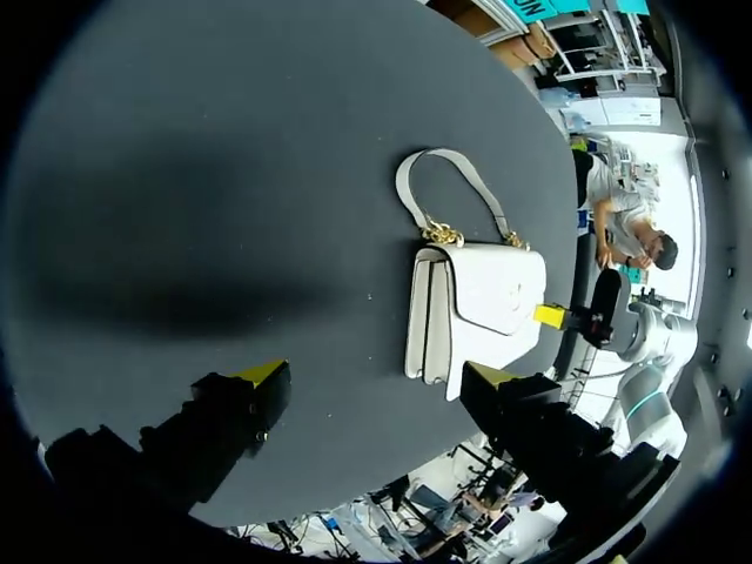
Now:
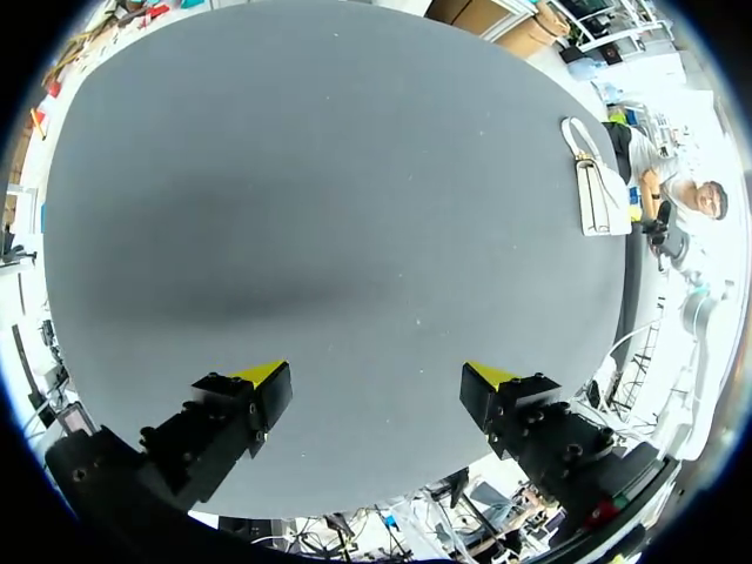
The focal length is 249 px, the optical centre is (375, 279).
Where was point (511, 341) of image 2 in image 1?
hidden
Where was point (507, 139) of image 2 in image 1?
[479, 127]
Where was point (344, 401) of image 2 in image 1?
hidden
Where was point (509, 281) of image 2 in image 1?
hidden
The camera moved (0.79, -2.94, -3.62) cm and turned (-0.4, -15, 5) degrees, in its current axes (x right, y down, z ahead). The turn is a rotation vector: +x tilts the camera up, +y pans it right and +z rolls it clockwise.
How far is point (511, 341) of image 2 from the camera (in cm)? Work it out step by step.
In image 1: hidden, so can't triangulate
Depth by eye ≈ 28.3 cm
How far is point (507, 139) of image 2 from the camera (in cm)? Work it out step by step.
In image 1: (479, 127)
Lens distortion: too large to triangulate
Depth by eye ≈ 24.6 cm
